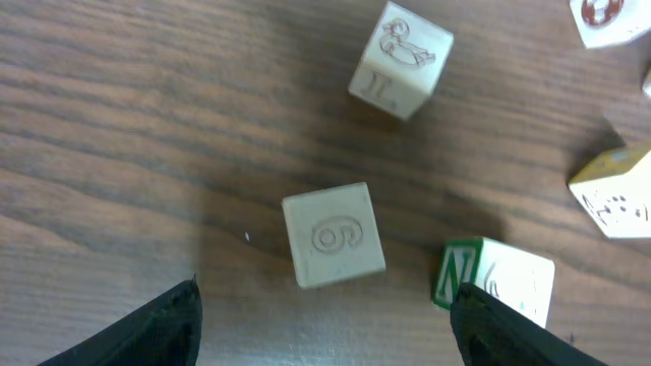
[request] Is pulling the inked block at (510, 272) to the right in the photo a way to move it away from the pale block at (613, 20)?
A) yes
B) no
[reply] B
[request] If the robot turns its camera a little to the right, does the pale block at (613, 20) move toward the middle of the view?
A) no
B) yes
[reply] B
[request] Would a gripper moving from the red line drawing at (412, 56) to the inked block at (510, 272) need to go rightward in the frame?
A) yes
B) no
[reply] A
